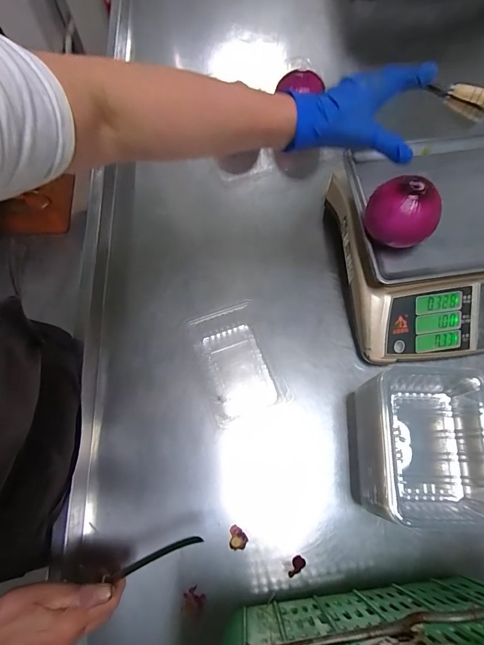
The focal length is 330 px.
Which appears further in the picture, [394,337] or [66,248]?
[66,248]

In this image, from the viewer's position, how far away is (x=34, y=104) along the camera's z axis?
25.4 cm

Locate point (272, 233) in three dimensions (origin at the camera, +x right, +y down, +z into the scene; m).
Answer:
(0.061, -0.167, 0.675)

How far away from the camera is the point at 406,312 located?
20.18 inches

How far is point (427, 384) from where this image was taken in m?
0.424

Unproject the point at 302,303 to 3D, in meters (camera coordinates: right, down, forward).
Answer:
(0.109, -0.029, 0.600)

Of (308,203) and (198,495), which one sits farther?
(308,203)

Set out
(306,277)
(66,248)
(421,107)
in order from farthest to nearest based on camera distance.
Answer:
(66,248) → (421,107) → (306,277)

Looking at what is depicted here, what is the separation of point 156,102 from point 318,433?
458mm

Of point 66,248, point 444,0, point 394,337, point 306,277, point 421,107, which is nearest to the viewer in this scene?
point 394,337

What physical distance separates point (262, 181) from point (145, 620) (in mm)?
763

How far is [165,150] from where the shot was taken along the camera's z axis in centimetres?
37.4

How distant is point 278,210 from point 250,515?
551 millimetres

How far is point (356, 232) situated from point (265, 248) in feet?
0.593

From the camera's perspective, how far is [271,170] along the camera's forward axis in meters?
0.713

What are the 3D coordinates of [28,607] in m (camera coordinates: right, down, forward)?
(-0.209, 0.280, 0.296)

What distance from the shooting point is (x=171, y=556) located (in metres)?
0.443

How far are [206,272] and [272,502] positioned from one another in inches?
16.29

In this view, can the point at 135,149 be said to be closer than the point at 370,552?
Yes

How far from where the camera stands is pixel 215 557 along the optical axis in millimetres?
437

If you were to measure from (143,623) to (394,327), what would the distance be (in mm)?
560

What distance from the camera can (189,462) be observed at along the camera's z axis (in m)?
0.491

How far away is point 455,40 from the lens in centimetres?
100.2
